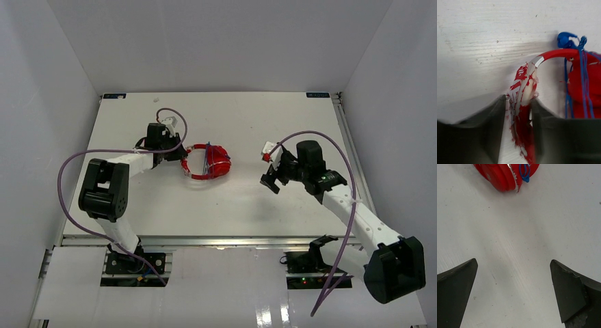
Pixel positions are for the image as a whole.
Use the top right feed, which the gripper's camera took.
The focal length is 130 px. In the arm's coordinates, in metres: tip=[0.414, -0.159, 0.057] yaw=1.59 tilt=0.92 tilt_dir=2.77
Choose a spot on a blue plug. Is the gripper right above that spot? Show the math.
Blue plug: pixel (566, 39)
Where the gripper would land: (518, 98)
Error right in the image ≈ 0.077 m
Error up in the image ≈ 0.076 m
Image right, in the arm's axes = (cos(yaw), sin(yaw)) = (cos(1.59), sin(1.59)) = (-0.019, 1.000)
Image up, in the arm's axes = (-sin(yaw), cos(yaw)) = (-1.000, -0.019)
Move = error right × image right + error up × image up = 0.077 × (-0.019, 1.000) + 0.076 × (-1.000, -0.019) = (-0.077, 0.076) m
Target = tip + move = (0.414, -0.159) + (-0.077, 0.076) = (0.337, -0.083) m
Distance to move = √((-0.077)² + 0.076²) = 0.108 m
Lined up (within 0.02 m)? 0.108 ≥ 0.02, so no
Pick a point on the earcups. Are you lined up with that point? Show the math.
Earcups: pixel (600, 85)
Where the gripper would land: (518, 98)
Error right in the image ≈ 0.101 m
Error up in the image ≈ 0.013 m
Image right, in the arm's axes = (cos(yaw), sin(yaw)) = (cos(1.59), sin(1.59)) = (-0.019, 1.000)
Image up, in the arm's axes = (-sin(yaw), cos(yaw)) = (-1.000, -0.019)
Move = error right × image right + error up × image up = 0.101 × (-0.019, 1.000) + 0.013 × (-1.000, -0.019) = (-0.015, 0.101) m
Target = tip + move = (0.414, -0.159) + (-0.015, 0.101) = (0.399, -0.058) m
Distance to move = √((-0.015)² + 0.101²) = 0.102 m
Lined up (within 0.02 m)? 0.102 ≥ 0.02, so no
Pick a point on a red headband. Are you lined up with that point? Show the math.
Red headband: pixel (553, 54)
Where the gripper would land: (518, 98)
Error right in the image ≈ 0.037 m
Error up in the image ≈ 0.049 m
Image right, in the arm's axes = (cos(yaw), sin(yaw)) = (cos(1.59), sin(1.59)) = (-0.019, 1.000)
Image up, in the arm's axes = (-sin(yaw), cos(yaw)) = (-1.000, -0.019)
Move = error right × image right + error up × image up = 0.037 × (-0.019, 1.000) + 0.049 × (-1.000, -0.019) = (-0.050, 0.036) m
Target = tip + move = (0.414, -0.159) + (-0.050, 0.036) = (0.364, -0.123) m
Distance to move = √((-0.050)² + 0.036²) = 0.062 m
Lined up (within 0.02 m)? 0.062 ≥ 0.02, so no
